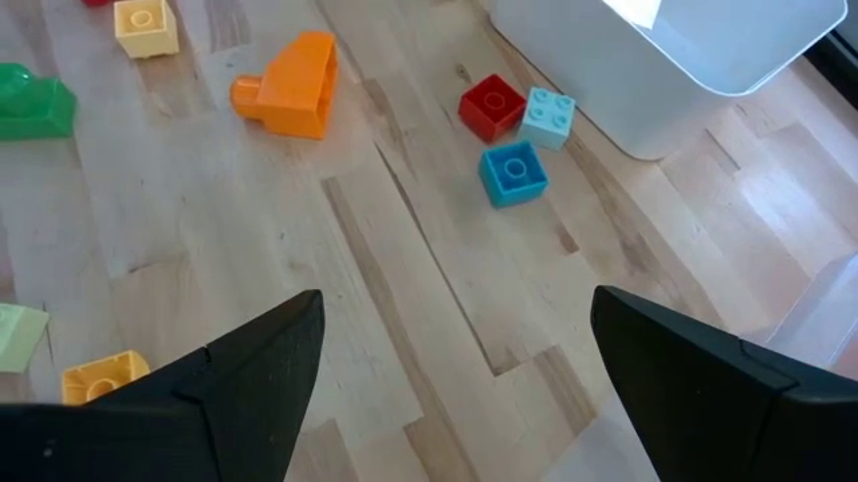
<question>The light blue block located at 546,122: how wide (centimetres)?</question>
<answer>3.1 centimetres</answer>
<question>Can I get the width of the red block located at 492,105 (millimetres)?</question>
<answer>38 millimetres</answer>
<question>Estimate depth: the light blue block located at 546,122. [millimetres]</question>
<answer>287 millimetres</answer>
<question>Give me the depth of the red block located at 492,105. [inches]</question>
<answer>11.7 inches</answer>
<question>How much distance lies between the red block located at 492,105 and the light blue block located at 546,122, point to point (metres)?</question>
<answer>0.038 metres</answer>
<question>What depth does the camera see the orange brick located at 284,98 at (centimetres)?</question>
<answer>26.5 centimetres</answer>
